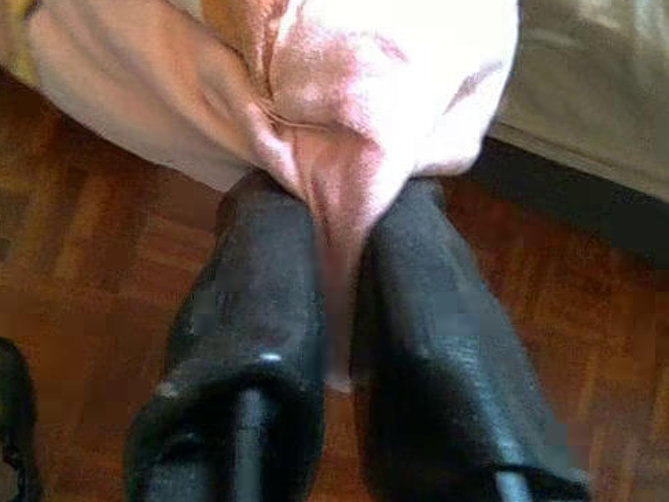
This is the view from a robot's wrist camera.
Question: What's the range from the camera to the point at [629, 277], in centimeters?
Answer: Roughly 95.6 cm

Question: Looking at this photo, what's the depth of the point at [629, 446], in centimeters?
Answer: Roughly 96.1 cm

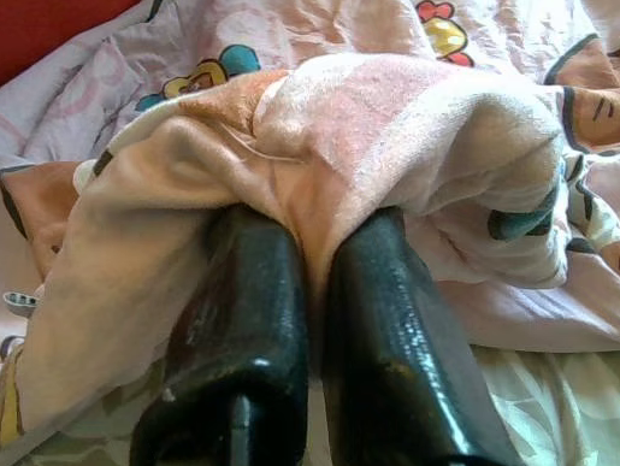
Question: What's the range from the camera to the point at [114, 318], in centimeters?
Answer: Roughly 10.8 cm

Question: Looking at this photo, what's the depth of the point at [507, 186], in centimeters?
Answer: Roughly 10.0 cm

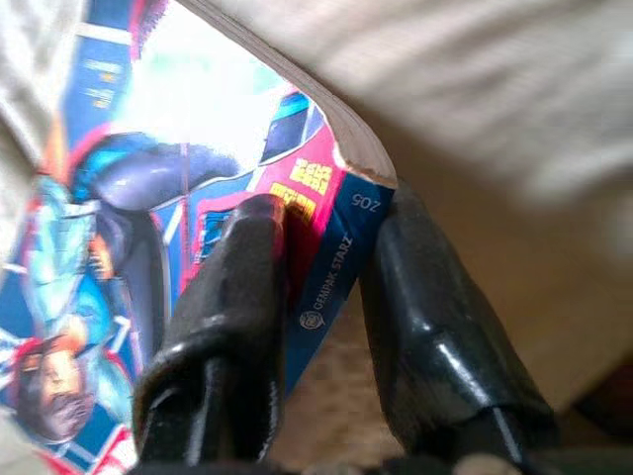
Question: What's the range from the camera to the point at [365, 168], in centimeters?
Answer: Roughly 8.1 cm

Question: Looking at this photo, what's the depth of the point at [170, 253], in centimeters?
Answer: Roughly 13.7 cm

